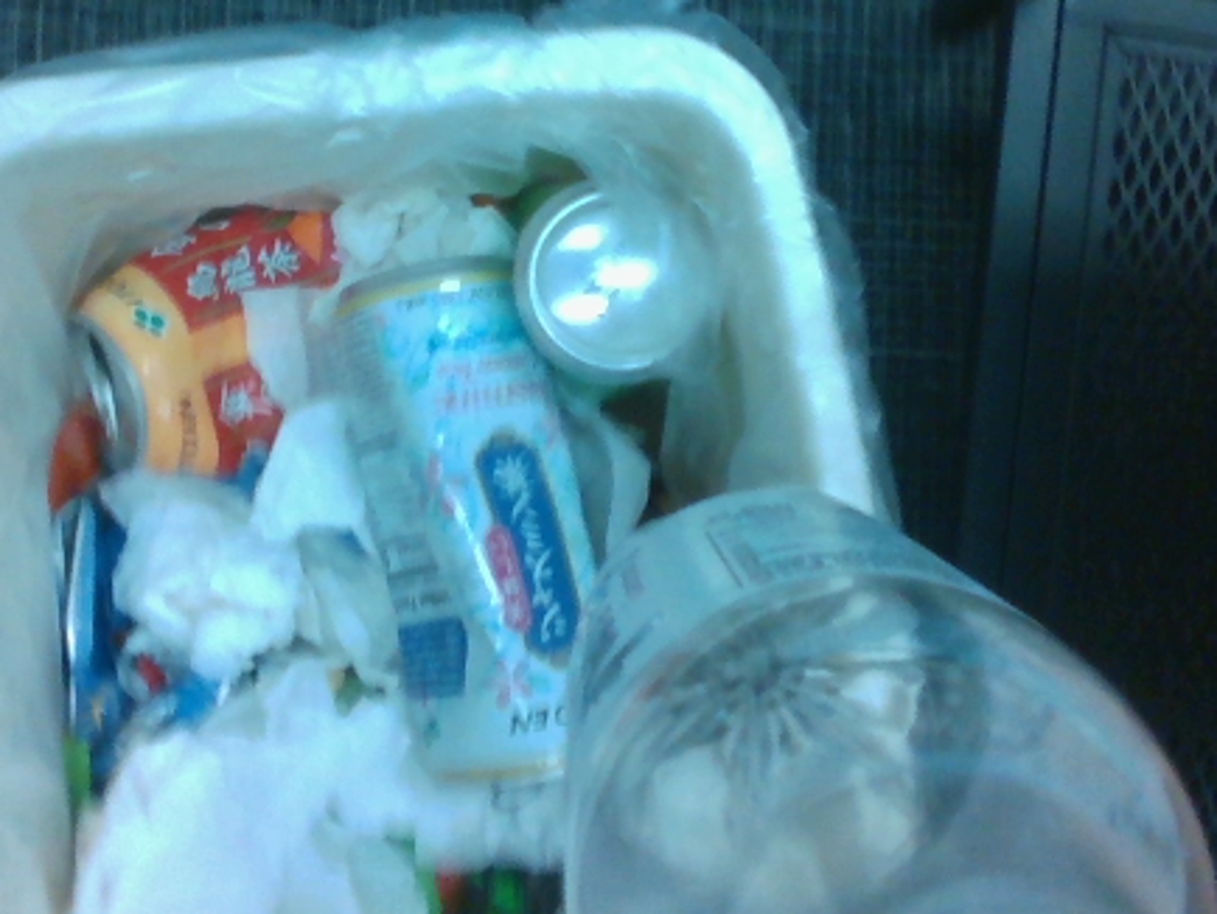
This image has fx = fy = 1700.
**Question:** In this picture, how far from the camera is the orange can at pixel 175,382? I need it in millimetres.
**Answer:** 507 millimetres, roughly.

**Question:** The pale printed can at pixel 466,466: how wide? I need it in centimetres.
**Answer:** My estimate is 6.0 centimetres.

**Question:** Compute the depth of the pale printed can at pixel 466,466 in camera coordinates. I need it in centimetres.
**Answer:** It's roughly 48.1 centimetres from the lens.

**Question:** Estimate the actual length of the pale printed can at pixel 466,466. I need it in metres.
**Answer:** I'd guess 0.145 metres.

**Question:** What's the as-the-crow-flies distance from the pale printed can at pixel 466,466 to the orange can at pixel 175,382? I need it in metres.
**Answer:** ~0.094 metres

